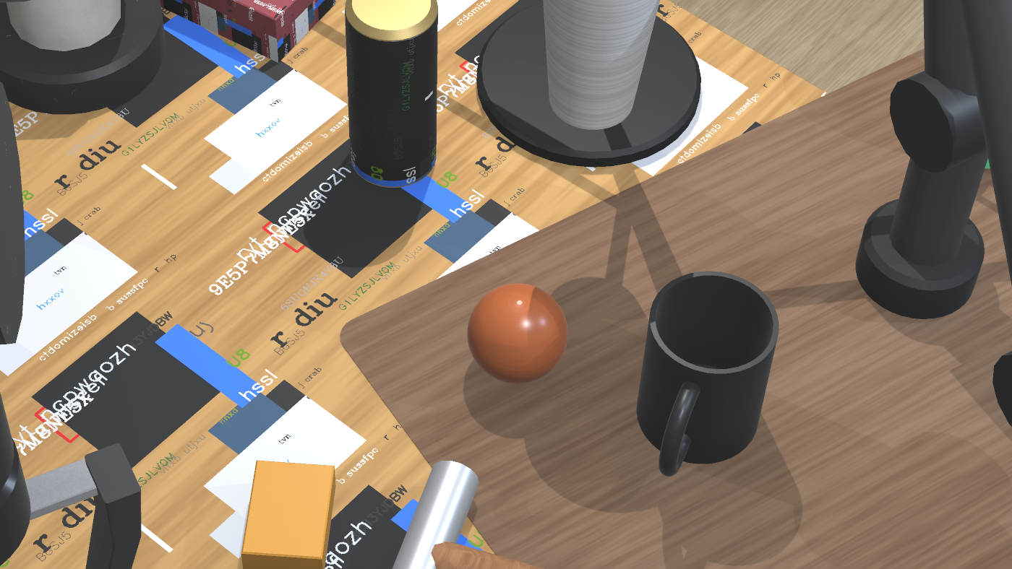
* **the ball at pixel (517, 333) camera distance (cm):** 116
* **the block at pixel (288, 516) depth estimate (cm):** 111
* **the can at pixel (392, 89) depth from viewpoint (cm):** 122
* **the mug at pixel (698, 396) depth estimate (cm):** 112
* **lens-to-point (48, 49) distance (cm):** 130
* **point (671, 73) / the ball at pixel (517, 333) distance (cm):** 26
* **point (751, 45) depth value (cm):** 257
